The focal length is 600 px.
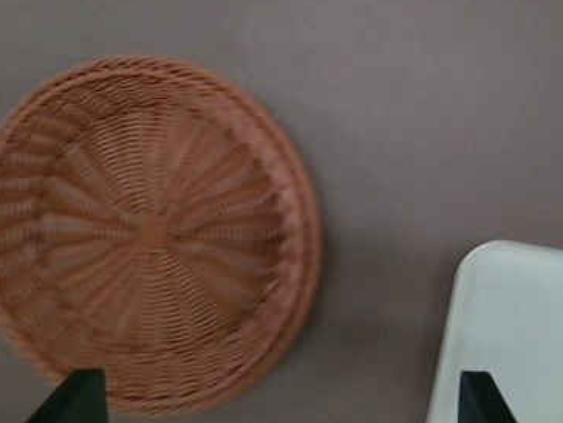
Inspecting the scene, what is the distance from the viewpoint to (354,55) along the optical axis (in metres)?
0.501

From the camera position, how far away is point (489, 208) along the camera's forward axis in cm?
49.6

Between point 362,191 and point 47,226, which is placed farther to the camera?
point 47,226

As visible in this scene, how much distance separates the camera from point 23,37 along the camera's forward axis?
550mm

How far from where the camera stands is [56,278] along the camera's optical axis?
55.8 cm

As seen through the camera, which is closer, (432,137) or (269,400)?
(432,137)

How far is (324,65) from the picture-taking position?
1.662 ft

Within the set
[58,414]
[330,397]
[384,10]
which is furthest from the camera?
[330,397]

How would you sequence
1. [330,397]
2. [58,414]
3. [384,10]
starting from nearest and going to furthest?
[58,414] → [384,10] → [330,397]

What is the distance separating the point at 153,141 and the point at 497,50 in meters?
0.302

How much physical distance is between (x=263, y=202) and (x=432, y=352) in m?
0.196

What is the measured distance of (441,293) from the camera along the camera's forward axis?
0.511 meters

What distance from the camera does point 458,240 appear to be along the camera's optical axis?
1.652ft

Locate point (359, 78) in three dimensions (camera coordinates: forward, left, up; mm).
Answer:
(503, -67, 113)

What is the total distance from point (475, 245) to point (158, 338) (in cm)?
29.0

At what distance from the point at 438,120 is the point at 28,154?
1.139ft

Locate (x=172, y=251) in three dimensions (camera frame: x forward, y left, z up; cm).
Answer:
(53.6, 9.4, -3.5)

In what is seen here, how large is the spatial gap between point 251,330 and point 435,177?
204mm

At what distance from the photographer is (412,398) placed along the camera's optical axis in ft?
1.725

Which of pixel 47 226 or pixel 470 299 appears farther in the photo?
pixel 47 226

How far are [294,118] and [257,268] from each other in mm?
133

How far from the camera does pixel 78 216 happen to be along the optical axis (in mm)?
548

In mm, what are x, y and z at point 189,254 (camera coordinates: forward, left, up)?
(534, 79, -37)
